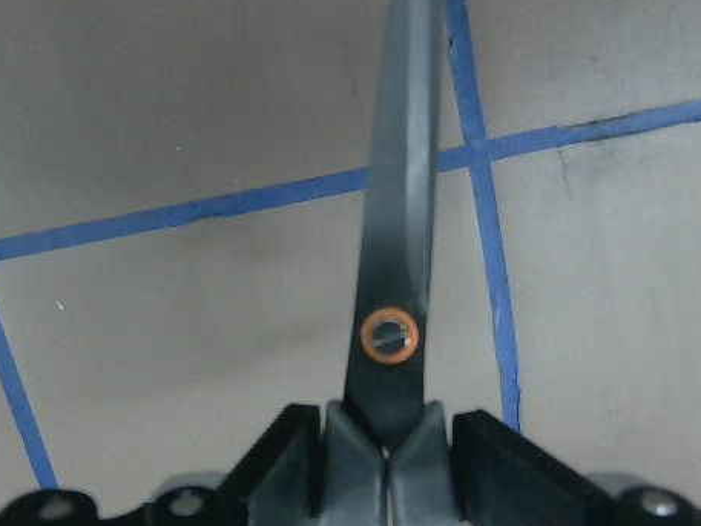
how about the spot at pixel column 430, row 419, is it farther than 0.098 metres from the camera yes
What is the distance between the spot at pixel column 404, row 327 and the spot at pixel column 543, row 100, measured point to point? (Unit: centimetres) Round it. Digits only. 21
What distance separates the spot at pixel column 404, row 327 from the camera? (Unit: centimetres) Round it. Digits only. 14
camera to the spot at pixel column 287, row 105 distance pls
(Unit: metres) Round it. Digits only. 0.31
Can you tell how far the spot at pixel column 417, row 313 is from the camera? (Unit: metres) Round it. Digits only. 0.14
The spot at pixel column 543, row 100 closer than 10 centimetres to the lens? no
